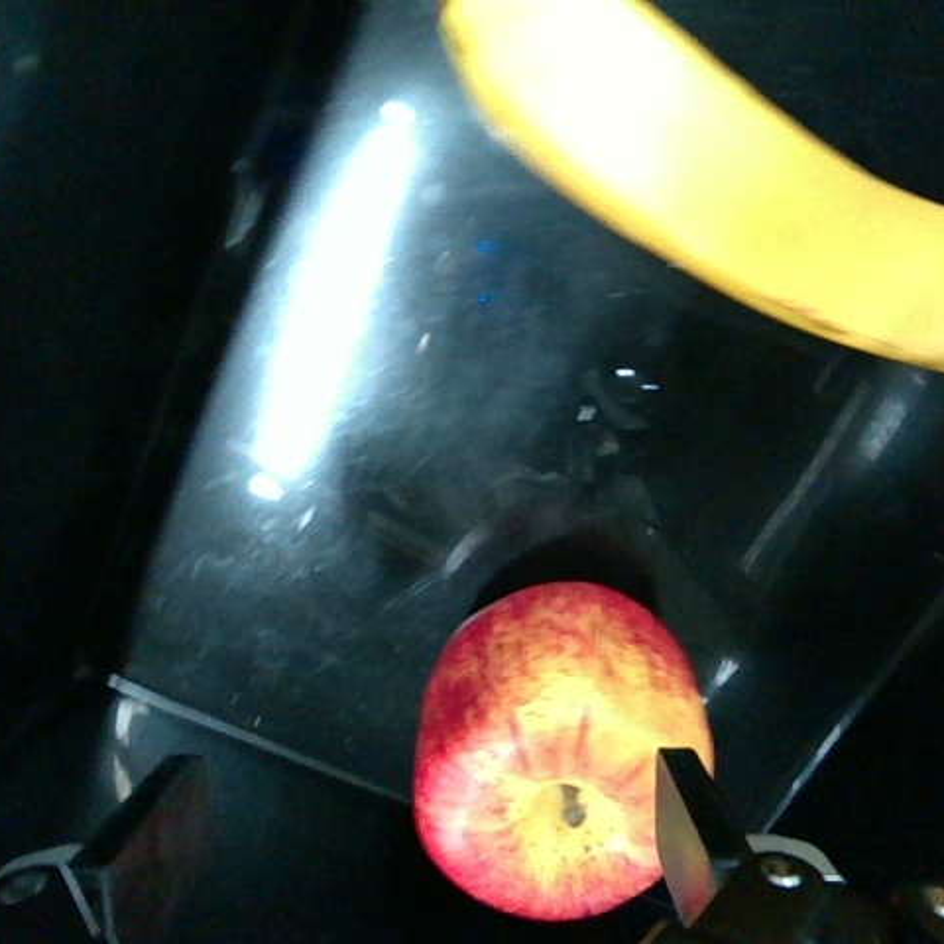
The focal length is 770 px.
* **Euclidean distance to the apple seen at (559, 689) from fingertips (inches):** 1.3
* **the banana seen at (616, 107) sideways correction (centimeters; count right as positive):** 3.6
